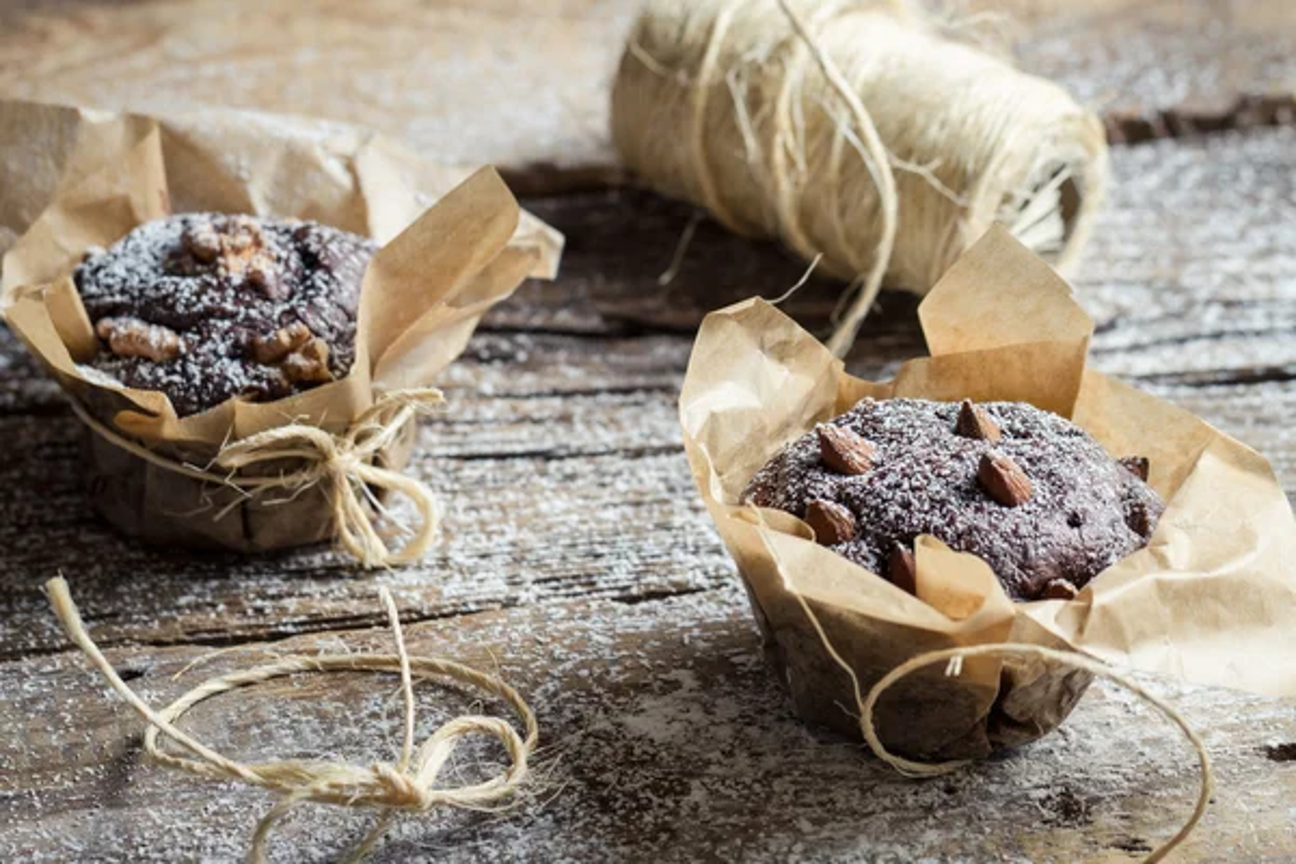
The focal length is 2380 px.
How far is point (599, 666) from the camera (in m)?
0.46
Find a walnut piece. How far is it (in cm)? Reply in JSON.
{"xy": [139, 340], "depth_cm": 48.2}
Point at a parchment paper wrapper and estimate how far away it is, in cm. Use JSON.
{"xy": [962, 601], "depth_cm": 40.4}
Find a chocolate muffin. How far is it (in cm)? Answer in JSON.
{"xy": [964, 491], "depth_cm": 42.6}
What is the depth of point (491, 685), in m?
0.45
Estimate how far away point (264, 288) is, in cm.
48.9
